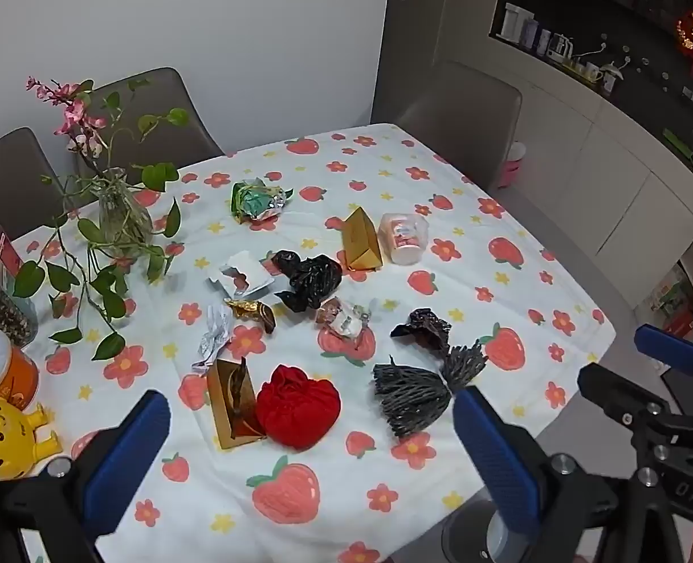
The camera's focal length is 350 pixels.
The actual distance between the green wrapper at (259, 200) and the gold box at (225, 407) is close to 33.8 centimeters.
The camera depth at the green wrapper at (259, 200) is 54.6 centimeters.
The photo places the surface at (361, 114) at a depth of 148.3 centimeters.
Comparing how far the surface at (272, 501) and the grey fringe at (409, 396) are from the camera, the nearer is the surface at (272, 501).
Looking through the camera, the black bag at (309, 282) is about 46.3 centimeters away.
